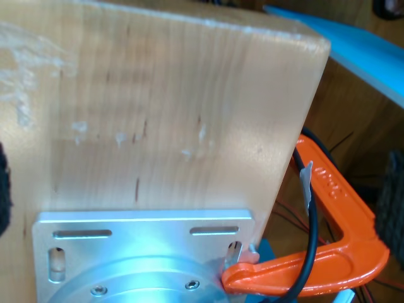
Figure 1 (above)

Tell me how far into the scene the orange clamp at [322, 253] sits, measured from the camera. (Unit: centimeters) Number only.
24.8
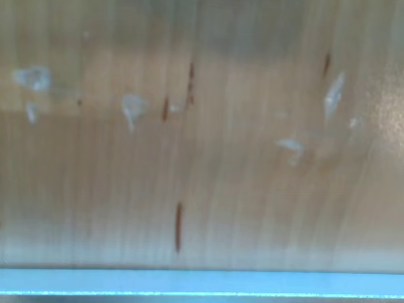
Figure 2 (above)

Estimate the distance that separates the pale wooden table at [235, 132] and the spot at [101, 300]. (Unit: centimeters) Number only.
5.3
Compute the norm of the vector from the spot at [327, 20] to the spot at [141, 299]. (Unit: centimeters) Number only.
7.8
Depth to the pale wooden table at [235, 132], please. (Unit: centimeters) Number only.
12.3
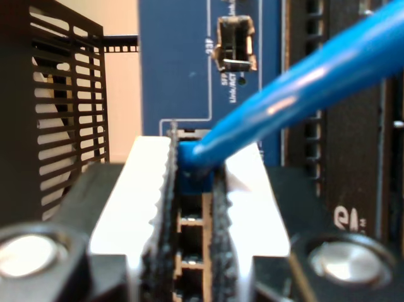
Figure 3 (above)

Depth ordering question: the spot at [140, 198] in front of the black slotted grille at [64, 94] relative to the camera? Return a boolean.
True
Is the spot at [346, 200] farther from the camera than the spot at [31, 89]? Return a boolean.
False
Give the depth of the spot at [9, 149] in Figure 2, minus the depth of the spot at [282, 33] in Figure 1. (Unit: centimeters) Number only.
-5.8
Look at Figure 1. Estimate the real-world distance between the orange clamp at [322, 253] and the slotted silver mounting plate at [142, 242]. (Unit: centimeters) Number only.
11.5
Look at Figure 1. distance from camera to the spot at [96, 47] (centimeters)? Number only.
16.7
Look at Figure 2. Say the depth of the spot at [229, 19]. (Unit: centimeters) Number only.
11.0
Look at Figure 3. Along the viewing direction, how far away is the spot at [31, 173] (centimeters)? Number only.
33.7
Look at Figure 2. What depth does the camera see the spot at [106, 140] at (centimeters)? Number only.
12.3
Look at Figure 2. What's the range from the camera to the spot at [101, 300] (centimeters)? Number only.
14.1
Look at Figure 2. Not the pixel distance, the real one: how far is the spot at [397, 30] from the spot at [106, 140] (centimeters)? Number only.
6.2
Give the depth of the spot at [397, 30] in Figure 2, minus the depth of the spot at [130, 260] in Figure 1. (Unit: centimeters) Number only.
-11.1
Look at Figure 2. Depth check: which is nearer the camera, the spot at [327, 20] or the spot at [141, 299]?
spot at [327, 20]
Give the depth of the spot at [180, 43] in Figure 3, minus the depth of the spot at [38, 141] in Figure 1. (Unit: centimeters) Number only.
-6.7
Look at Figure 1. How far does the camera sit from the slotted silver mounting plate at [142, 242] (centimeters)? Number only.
22.0
